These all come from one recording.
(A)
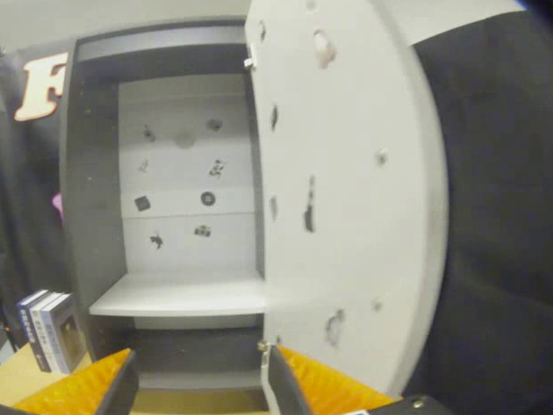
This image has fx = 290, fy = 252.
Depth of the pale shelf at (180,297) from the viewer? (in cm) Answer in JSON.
{"result_cm": 53.1}
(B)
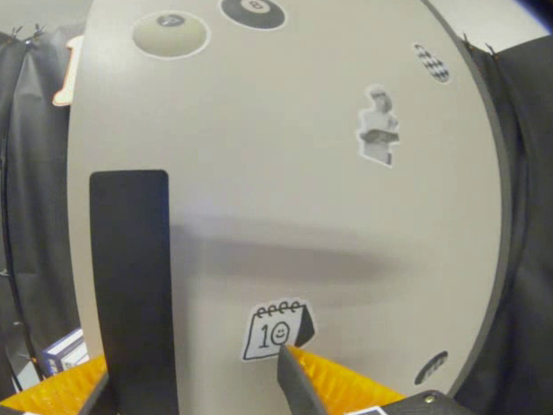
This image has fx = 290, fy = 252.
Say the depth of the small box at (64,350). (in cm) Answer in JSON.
{"result_cm": 39.4}
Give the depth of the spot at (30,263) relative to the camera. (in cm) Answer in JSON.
{"result_cm": 59.0}
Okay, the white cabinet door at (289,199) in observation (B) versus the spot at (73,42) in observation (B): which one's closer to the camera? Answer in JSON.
{"result": "white cabinet door at (289,199) in observation (B)"}
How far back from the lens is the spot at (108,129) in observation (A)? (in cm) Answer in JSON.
{"result_cm": 62.2}
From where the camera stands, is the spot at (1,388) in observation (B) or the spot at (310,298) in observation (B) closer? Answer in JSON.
{"result": "spot at (310,298) in observation (B)"}
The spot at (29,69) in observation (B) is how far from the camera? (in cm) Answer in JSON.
{"result_cm": 58.9}
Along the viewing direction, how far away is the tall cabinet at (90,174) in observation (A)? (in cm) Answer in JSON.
{"result_cm": 51.1}
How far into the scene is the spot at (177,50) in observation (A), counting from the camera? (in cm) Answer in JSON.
{"result_cm": 52.1}
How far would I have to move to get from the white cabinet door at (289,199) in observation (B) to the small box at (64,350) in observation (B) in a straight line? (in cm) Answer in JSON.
{"result_cm": 57.4}
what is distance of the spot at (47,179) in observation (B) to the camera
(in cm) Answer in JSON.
{"result_cm": 61.9}
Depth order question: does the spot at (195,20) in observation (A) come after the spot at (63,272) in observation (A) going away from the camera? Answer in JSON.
{"result": false}
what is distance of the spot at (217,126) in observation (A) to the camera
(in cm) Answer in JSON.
{"result_cm": 76.0}
